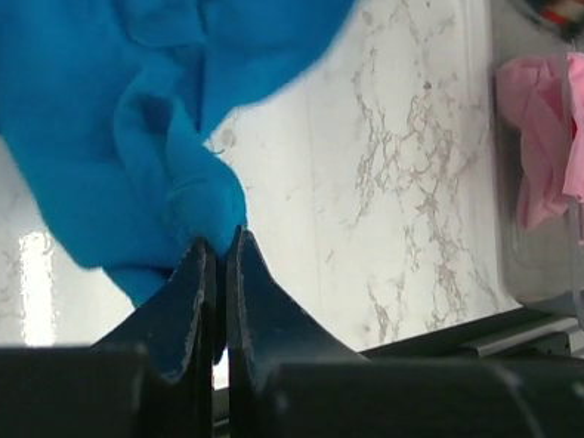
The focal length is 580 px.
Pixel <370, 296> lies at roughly fifty centimetres from the camera.
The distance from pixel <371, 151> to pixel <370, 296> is twelve centimetres.
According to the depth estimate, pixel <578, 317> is fifty-six centimetres from the camera.
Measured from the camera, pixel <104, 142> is twenty-nine centimetres away.
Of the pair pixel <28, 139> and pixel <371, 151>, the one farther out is pixel <371, 151>.
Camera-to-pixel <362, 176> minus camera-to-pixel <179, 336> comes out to forty-one centimetres.
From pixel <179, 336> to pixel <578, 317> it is fifty-five centimetres.
